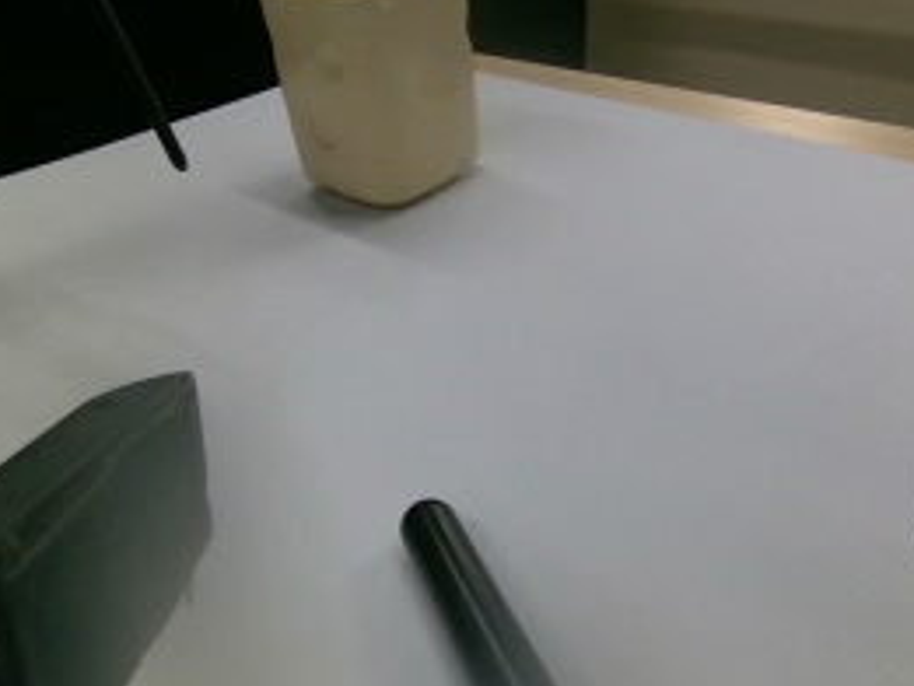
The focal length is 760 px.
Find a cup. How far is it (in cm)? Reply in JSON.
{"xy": [365, 15], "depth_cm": 34.1}
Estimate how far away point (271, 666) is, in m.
0.190
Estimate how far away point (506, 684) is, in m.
0.165
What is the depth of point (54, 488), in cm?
6.5
